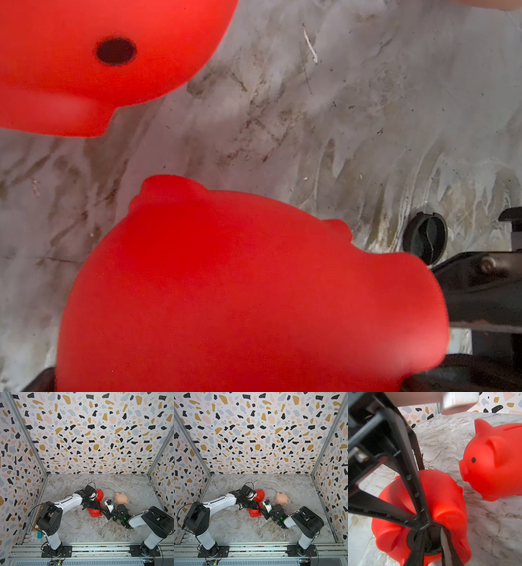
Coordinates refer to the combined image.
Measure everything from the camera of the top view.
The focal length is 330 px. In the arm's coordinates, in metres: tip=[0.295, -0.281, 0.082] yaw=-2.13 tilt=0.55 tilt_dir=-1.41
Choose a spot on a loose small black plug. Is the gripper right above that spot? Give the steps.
Loose small black plug: pixel (424, 236)
Spot straight below the gripper: (226, 381)
Error right in the image ≈ 0.173 m
Error up in the image ≈ 0.008 m
Image right, in the arm's axes = (cos(yaw), sin(yaw)) = (cos(-2.13), sin(-2.13)) = (-0.531, -0.848)
Image up, in the arm's axes = (-sin(yaw), cos(yaw)) = (0.848, -0.531)
Move = error right × image right + error up × image up = 0.173 × (-0.531, -0.848) + 0.008 × (0.848, -0.531) = (-0.085, -0.151) m
New position = tip + move = (0.295, -0.281) + (-0.085, -0.151) = (0.210, -0.432) m
Length of the move = √((-0.085)² + (-0.151)²) = 0.173 m
Lined up (within 0.02 m)? 0.173 ≥ 0.02, so no
